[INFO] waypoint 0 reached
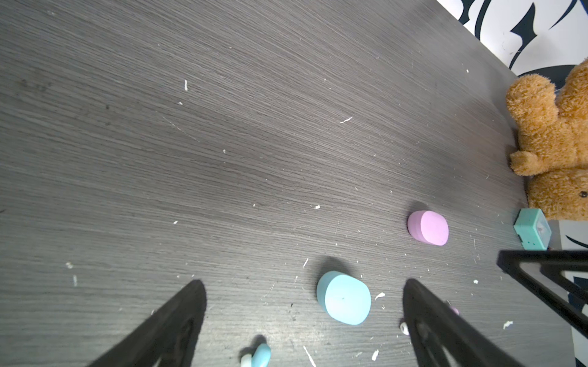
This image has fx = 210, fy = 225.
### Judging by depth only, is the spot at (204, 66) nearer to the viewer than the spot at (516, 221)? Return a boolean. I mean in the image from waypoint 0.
True

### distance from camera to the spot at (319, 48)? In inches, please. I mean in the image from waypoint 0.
Roughly 10.8 inches.

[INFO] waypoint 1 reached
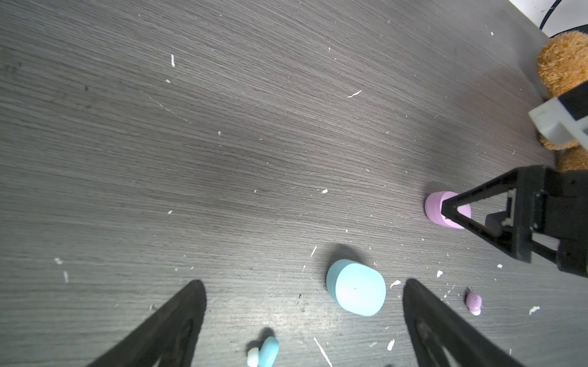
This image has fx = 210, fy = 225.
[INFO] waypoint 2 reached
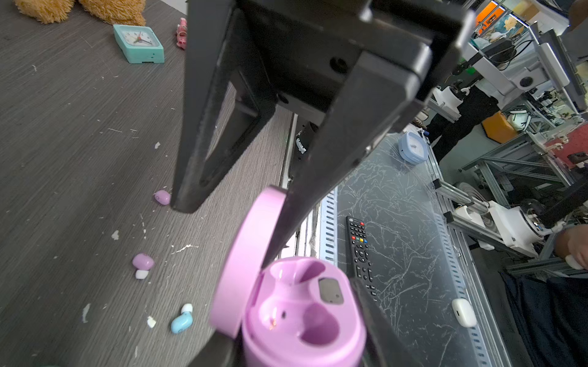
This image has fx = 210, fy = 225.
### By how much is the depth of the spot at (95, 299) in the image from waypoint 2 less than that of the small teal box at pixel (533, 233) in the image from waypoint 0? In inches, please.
7.3 inches.

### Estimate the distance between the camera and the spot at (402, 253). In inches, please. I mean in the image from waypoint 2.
Roughly 18.1 inches.

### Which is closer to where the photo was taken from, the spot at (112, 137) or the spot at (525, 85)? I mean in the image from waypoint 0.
The spot at (112, 137).

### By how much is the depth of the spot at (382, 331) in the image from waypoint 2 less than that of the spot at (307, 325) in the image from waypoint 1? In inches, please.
5.0 inches.

